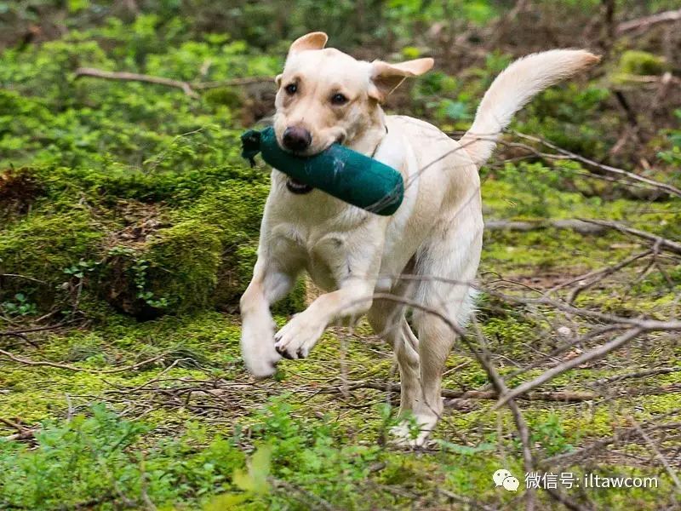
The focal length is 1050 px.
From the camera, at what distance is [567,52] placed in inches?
228

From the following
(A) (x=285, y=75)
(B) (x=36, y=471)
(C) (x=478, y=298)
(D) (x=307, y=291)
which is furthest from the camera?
(D) (x=307, y=291)

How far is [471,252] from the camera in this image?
5531 millimetres

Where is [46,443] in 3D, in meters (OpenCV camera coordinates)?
(-1.15, 0.74, 4.12)

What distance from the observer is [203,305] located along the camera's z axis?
266 inches

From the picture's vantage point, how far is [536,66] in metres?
5.84

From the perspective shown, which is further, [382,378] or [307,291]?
[307,291]

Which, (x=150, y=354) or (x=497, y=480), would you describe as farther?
(x=150, y=354)

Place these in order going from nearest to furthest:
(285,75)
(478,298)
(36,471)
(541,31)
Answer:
1. (36,471)
2. (285,75)
3. (478,298)
4. (541,31)

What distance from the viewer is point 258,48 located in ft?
47.8

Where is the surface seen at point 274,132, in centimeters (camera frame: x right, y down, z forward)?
(-30, -56, 474)

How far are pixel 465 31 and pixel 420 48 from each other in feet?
4.64

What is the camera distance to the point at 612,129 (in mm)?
11828

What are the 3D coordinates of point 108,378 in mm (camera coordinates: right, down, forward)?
(-1277, 677, 5781)

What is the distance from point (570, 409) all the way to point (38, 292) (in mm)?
3334

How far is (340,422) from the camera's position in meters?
5.13

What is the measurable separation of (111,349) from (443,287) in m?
2.15

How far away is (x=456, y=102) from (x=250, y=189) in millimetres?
4950

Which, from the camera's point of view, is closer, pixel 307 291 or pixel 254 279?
pixel 254 279

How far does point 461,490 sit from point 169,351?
2700 millimetres

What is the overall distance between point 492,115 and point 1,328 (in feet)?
10.4

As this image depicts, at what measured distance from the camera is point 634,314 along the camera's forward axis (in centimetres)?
676

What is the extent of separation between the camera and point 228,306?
22.7 ft
